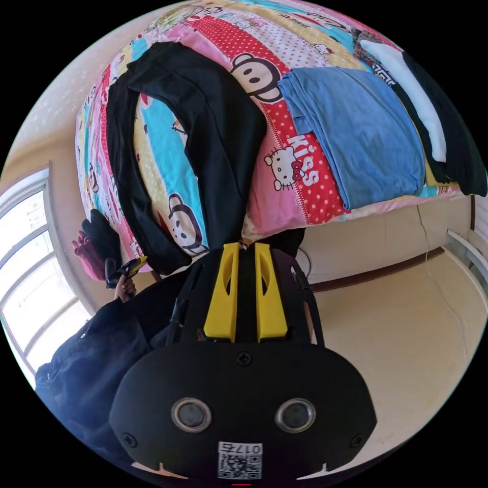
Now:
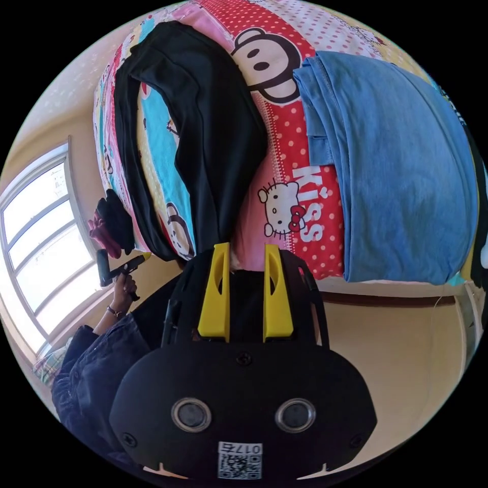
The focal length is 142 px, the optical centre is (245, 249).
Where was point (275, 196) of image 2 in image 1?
[278, 159]
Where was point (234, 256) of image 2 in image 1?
[249, 220]
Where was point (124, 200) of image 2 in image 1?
[111, 216]
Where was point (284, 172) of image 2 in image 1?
[282, 141]
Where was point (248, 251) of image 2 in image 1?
[264, 208]
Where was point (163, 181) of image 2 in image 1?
[166, 175]
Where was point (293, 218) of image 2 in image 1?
[294, 171]
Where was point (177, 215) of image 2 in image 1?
[182, 204]
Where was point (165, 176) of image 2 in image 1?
[169, 170]
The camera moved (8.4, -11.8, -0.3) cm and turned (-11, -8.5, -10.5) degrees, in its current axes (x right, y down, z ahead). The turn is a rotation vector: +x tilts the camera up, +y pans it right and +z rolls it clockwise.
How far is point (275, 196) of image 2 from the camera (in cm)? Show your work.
Same point in image 1: (278, 159)
Lens distortion: too large to triangulate
Depth ≈ 18.4 cm
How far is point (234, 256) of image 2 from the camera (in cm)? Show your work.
Same point in image 1: (249, 220)
Lens distortion: small
Corrected for the turn = (249, 220) rotated by (11, 8.5, 10.5) degrees = (279, 193)
Parallax in y = 193 − 256 = -63 px
Pixels from centre = 193 − 249 = -56 px
Depth = (focal length × move down − pixels from centre × move ahead) ÷ parallax = (142 × (-11.8) − (-56) × (-0.3)) ÷ (-63) = (-1675.6 − 16.8) ÷ (-63) = -1692.4 ÷ (-63) = 26.9 cm
